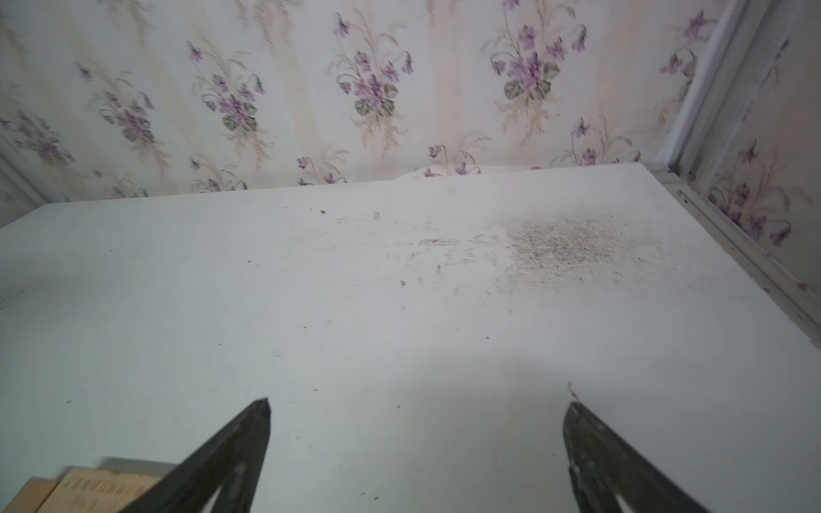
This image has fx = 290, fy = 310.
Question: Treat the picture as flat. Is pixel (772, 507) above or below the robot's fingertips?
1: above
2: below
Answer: 2

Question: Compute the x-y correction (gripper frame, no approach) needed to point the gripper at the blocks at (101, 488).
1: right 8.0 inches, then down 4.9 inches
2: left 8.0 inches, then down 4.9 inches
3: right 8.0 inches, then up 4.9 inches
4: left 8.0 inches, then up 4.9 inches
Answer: 2

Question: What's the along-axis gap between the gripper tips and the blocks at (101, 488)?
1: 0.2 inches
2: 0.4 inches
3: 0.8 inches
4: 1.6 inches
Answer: 4

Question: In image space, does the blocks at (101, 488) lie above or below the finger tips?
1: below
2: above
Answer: 1

